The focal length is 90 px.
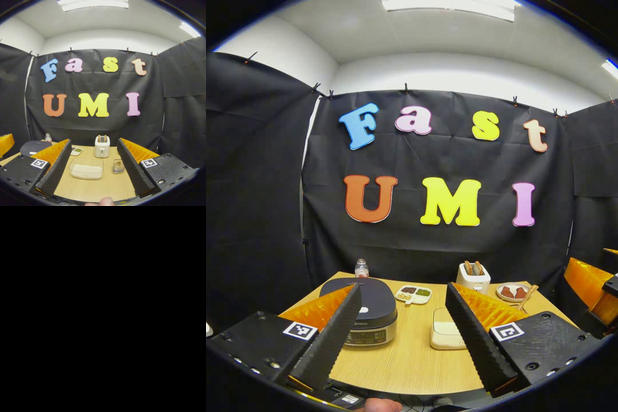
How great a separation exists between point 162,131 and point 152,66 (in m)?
1.084

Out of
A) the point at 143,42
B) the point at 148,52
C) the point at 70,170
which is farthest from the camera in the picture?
the point at 143,42

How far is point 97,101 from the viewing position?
1.083 metres

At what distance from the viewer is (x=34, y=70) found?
0.955 meters

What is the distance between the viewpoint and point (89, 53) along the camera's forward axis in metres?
1.149

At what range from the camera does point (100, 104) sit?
1.080m

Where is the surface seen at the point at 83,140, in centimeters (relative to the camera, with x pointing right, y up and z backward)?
(-21.6, -50.3, -97.5)

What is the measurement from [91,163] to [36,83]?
1224 millimetres

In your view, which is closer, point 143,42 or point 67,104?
point 67,104

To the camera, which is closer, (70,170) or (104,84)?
(70,170)

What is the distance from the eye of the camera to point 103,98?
109.4cm

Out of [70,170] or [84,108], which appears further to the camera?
[84,108]

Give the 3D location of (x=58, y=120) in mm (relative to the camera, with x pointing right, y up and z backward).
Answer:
(-525, -233, -979)

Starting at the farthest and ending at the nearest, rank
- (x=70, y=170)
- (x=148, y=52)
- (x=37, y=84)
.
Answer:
(x=148, y=52)
(x=37, y=84)
(x=70, y=170)

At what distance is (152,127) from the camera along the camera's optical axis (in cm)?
102.6

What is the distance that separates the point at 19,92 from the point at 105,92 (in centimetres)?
114.2

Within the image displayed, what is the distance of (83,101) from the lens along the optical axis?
3.488 feet

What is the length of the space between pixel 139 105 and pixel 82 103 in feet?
2.289

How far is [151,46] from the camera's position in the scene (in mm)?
1514

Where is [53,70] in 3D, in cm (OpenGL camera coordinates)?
(-64.4, 49.8, -102.2)

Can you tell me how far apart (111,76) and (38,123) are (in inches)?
45.75

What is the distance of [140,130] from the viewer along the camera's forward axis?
1023 millimetres

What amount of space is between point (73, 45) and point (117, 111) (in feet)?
5.462
